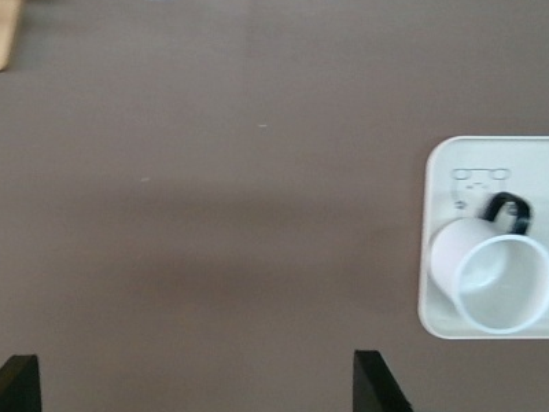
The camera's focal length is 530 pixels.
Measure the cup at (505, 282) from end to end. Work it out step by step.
Real size ~ 11.7 cm
Edges: (466, 219), (531, 323)
Apparent size = sqrt((531 - 466)**2 + (323 - 219)**2) = 123 px
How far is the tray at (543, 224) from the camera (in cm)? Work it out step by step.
Real size ~ 21.7 cm
Edges: (543, 138), (543, 337)
Apparent size = 337 - 138 = 199 px
Depth = focal length * real size / apparent size = 530 * 21.7 / 199 = 57.8 cm
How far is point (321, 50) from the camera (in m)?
0.535
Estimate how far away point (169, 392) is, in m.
0.587
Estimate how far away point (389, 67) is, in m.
0.537
